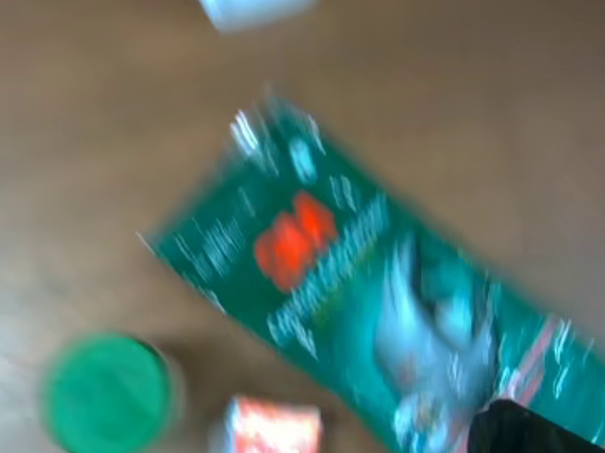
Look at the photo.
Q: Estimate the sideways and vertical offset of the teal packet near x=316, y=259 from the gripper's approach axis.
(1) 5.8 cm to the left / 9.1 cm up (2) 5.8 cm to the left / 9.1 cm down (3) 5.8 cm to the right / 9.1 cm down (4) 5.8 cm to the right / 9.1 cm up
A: 3
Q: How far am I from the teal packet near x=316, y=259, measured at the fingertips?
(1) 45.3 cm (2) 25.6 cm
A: 2
